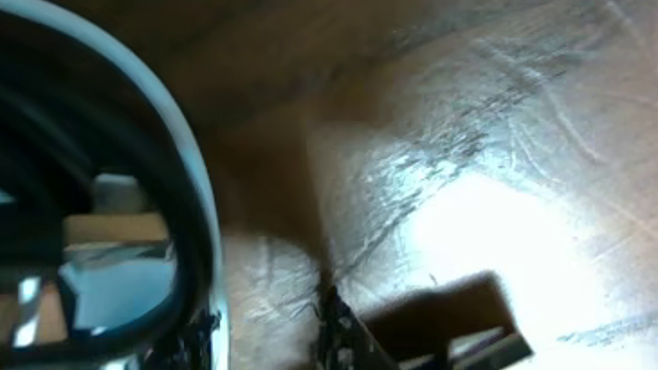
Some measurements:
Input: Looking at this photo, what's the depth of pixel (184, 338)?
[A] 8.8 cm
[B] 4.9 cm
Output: A
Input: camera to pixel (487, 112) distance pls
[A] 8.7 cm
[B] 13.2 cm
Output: A
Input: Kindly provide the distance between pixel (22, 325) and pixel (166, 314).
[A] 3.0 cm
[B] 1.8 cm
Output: A
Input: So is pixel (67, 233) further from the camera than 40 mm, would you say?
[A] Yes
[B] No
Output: A
